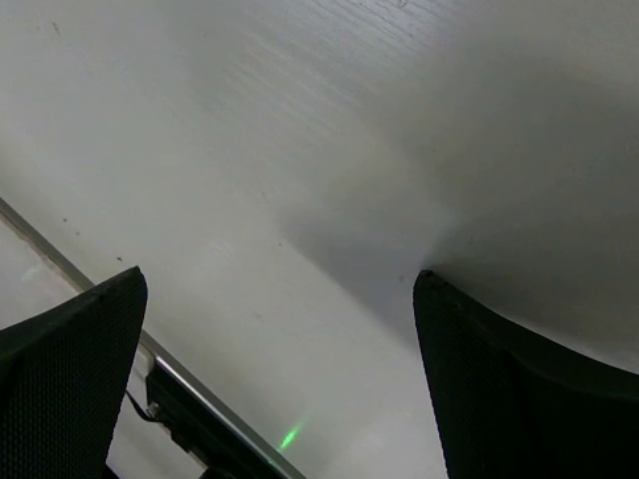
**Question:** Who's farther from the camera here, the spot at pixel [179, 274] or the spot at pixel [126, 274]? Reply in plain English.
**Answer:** The spot at pixel [179, 274] is deeper.

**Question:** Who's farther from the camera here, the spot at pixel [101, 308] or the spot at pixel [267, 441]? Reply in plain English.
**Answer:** The spot at pixel [267, 441] is deeper.

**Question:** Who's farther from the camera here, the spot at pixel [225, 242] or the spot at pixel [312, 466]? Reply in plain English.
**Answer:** The spot at pixel [312, 466] is deeper.

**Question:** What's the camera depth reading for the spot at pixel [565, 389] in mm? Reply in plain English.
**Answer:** It's 68 mm away.

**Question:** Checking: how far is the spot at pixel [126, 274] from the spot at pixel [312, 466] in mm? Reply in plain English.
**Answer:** Around 197 mm, point to point.

